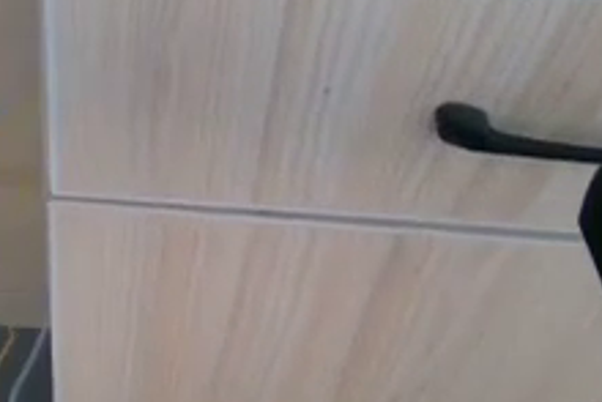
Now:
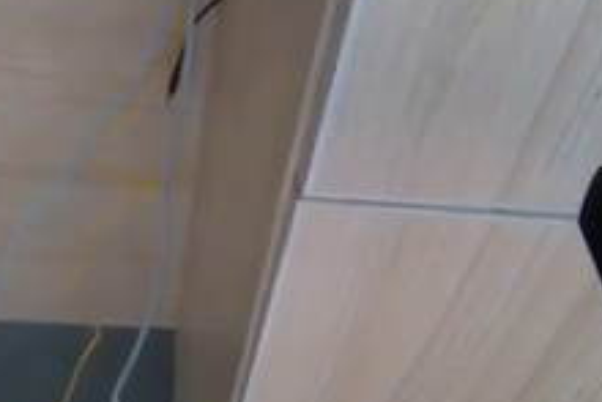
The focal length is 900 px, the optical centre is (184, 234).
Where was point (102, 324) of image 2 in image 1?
[14, 325]
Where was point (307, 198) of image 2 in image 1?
[56, 197]
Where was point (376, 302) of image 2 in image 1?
[159, 303]
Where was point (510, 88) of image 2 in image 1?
[231, 84]
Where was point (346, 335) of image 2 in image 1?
[138, 337]
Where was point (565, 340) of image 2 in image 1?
[365, 345]
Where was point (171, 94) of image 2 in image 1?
hidden
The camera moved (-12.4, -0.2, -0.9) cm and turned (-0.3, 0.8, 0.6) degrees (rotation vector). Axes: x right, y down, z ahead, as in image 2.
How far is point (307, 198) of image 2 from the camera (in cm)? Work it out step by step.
Match in image 1: (56, 197)
Lens distortion: small
With the camera's turn undone = (56, 197) rotated by (0.3, -0.8, -0.6) degrees = (43, 194)
Shift in x = 43 - 307 = -264 px
Pixels from centre = 43 - 184 = -141 px
Depth = (focal length * move right - pixels from centre * move ahead) / shift = (900 * (-12.4) - (-141) * (-0.9)) / (-264) = (-11160 - 126.9) / (-264) = -11286.9 / (-264) = 42.8 cm
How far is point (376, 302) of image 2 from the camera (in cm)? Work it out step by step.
Match in image 1: (159, 303)
Lens distortion: small
With the camera's turn undone = (159, 303) rotated by (0.3, -0.8, -0.6) degrees = (147, 299)
Shift in x = 147 - 376 = -229 px
Pixels from centre = 147 - 184 = -37 px
Depth = (focal length * move right - pixels from centre * move ahead) / shift = (900 * (-12.4) - (-37) * (-0.9)) / (-229) = (-11160 - 33.3) / (-229) = -11193.3 / (-229) = 48.9 cm
